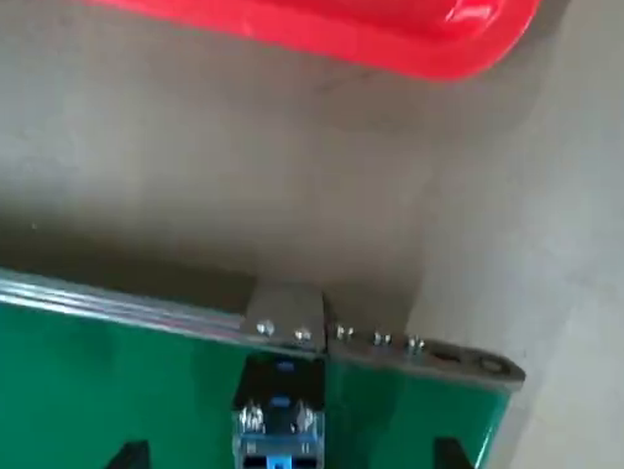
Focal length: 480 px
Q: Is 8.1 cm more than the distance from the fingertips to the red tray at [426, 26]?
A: nope
